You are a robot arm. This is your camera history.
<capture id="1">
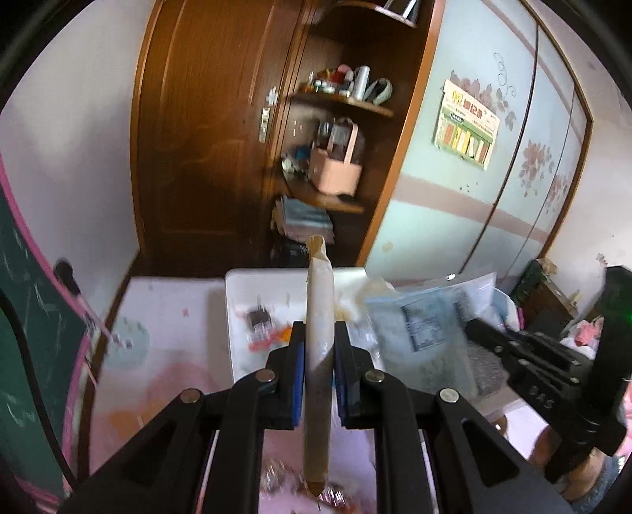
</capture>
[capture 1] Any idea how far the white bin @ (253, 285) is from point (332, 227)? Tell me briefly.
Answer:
It comes to 878 millimetres.
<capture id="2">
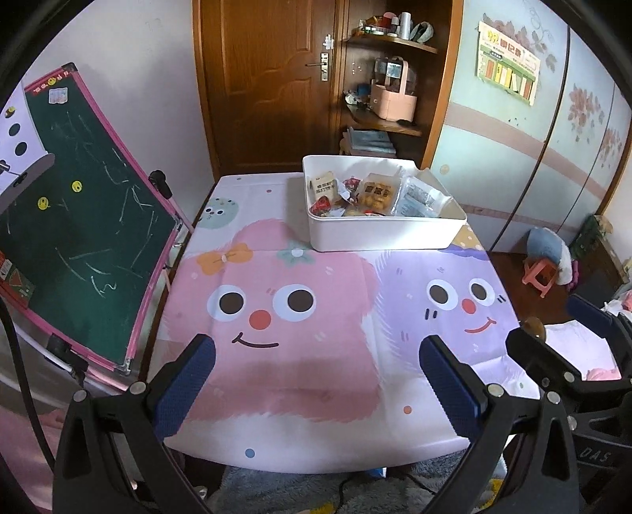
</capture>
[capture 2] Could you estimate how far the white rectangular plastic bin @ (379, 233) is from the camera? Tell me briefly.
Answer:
Estimated at 414 millimetres.
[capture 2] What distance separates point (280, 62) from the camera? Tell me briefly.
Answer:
Its depth is about 1058 millimetres.
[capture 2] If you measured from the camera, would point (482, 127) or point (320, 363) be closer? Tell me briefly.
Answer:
Point (320, 363) is closer to the camera.
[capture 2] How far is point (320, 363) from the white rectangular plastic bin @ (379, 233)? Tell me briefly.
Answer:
Estimated: 239 millimetres.
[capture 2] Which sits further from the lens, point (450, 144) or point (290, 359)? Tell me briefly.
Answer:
Farther: point (450, 144)
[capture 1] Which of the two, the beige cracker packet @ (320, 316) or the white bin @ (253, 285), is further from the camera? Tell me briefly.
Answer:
Probably the white bin.
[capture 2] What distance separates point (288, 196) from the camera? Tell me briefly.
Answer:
I'd estimate 564 millimetres.
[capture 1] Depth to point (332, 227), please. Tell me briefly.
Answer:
That's 1262 millimetres.
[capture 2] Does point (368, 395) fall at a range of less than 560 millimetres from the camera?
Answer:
Yes.
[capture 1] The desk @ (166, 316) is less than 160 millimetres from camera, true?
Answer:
No.
